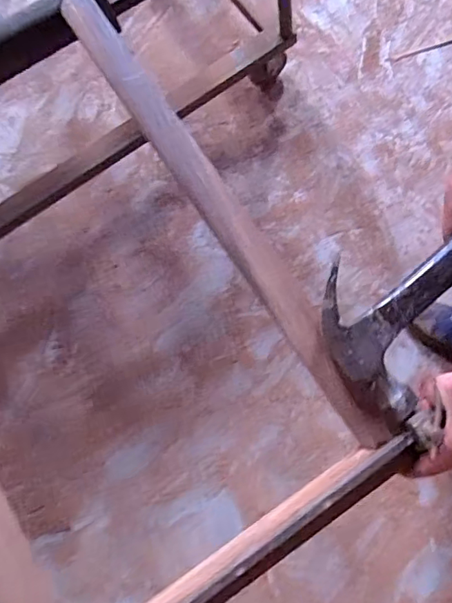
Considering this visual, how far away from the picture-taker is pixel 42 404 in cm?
122.0

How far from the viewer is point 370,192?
1.22 meters

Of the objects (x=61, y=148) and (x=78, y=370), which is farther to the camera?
(x=61, y=148)

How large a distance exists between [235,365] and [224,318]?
115 millimetres

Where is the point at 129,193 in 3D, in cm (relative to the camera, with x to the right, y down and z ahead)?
(-23.6, -28.2, 128.2)

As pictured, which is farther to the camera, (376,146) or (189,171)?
(376,146)

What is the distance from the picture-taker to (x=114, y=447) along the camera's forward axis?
1.18 metres

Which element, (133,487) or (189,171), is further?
(133,487)

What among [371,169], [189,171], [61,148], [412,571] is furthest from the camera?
[61,148]

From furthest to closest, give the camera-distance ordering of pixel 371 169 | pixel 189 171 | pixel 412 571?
pixel 371 169, pixel 412 571, pixel 189 171

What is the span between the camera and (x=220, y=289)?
1207mm

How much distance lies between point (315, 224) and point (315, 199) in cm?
6.6

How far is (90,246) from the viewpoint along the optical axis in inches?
49.61

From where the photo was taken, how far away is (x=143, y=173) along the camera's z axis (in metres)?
1.28

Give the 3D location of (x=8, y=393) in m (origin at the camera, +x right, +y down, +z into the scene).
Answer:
(-0.492, 0.203, 1.227)

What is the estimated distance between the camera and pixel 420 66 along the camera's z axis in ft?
4.13

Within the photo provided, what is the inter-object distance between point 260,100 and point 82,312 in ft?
2.32

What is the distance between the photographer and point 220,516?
1.13 meters

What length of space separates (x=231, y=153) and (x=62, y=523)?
0.96 metres

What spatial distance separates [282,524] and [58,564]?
3.090ft

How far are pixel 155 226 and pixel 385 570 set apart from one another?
0.95 m

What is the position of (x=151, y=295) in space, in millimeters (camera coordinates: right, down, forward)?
(-169, -21, 1222)

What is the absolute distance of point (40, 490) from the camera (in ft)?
3.89
